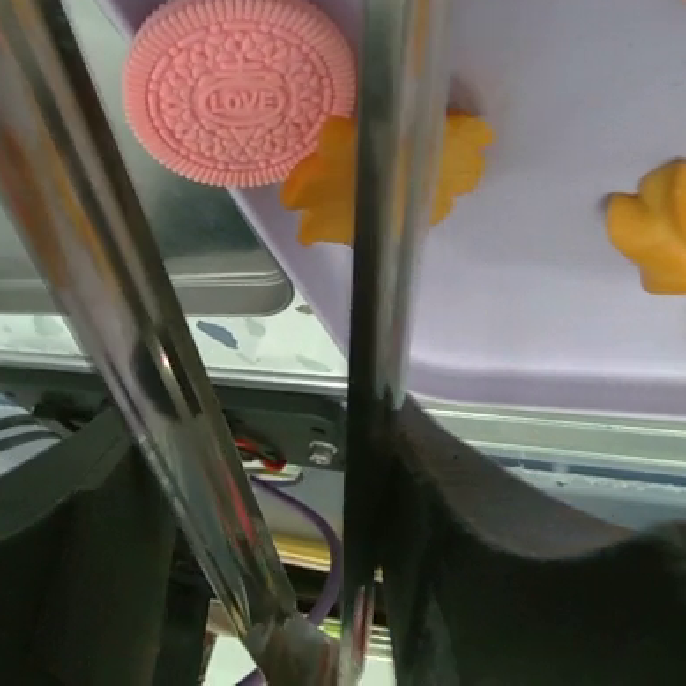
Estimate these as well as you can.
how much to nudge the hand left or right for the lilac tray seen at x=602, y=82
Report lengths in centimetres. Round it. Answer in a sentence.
The left/right displacement of the lilac tray seen at x=602, y=82 relative to the tool tip is 6 centimetres right.
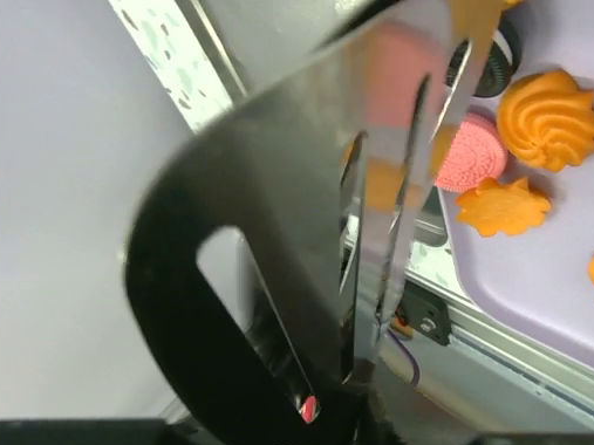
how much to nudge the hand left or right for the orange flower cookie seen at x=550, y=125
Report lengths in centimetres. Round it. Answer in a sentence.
The left/right displacement of the orange flower cookie seen at x=550, y=125 relative to the tool tip is 8 centimetres right.
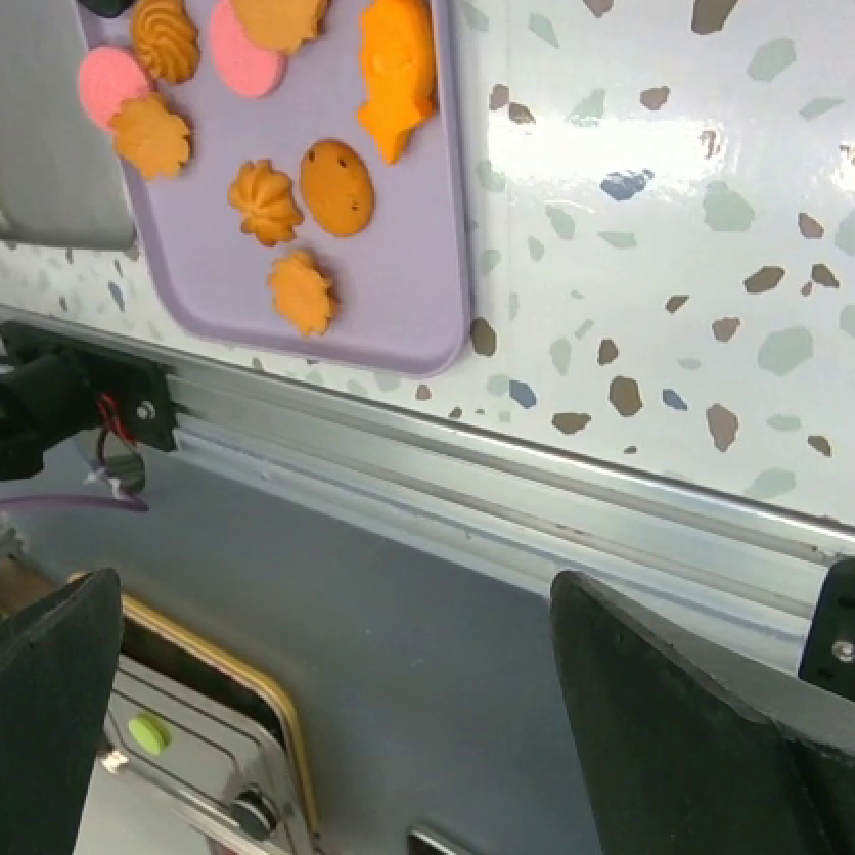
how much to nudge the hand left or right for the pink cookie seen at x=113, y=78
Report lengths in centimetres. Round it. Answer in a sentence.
The left/right displacement of the pink cookie seen at x=113, y=78 relative to the tool tip is 12 centimetres left.
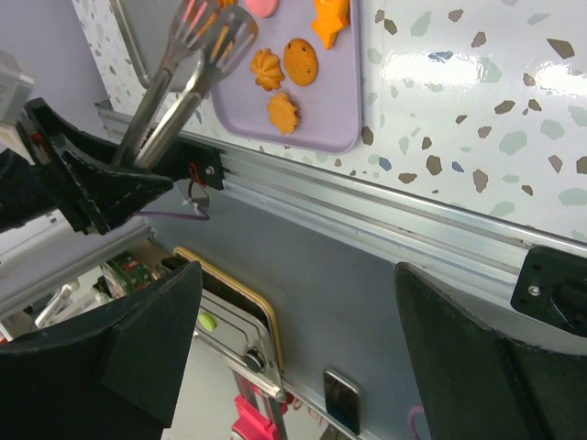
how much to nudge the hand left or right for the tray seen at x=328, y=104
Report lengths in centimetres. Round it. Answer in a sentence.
The left/right displacement of the tray seen at x=328, y=104 relative to the tool tip is 3 centimetres right.
